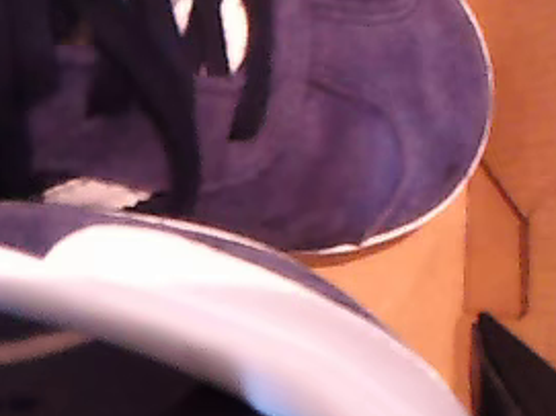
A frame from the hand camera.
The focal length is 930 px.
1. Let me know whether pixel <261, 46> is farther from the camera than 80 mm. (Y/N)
Y
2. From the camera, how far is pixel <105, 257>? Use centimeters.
8.9 cm
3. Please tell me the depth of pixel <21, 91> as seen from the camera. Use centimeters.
13.3 cm
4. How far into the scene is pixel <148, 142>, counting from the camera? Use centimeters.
14.9 cm
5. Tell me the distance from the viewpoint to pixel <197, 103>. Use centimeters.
15.7 cm
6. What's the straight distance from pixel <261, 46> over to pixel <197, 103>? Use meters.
0.019 m
